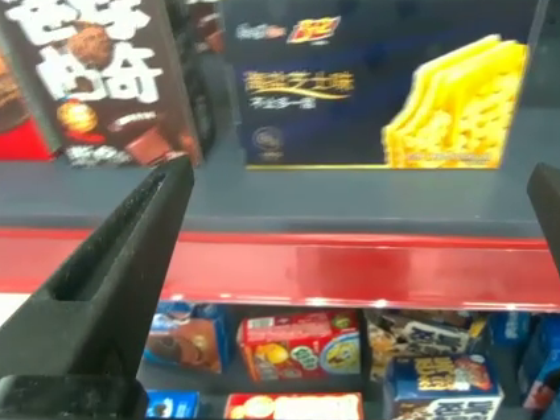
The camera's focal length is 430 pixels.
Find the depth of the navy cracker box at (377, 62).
0.233 meters

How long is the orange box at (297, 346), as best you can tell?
0.153 meters

